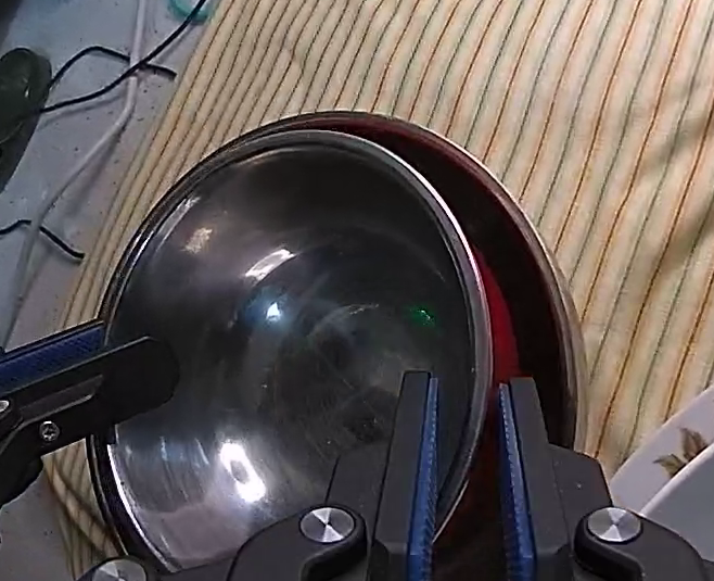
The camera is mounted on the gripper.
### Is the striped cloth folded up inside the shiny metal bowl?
No, it's spread out underneath.

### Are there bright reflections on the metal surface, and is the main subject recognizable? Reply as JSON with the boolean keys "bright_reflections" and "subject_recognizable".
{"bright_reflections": true, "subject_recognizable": true}

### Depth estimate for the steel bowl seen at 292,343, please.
Somewhere near 18.2 centimetres.

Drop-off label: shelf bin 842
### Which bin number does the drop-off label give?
Bin 842

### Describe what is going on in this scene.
A shiny metal bowl rests inside or on top of another bowl with a red interior, on a striped cloth. Black gripper jaws with blue inner pads are positioned at the bowl's rim, and another similar jaw reaches in from the left. Some cables lie on the surface at the upper left, and part of a white dish with a leaf or flower pattern shows at the lower right.

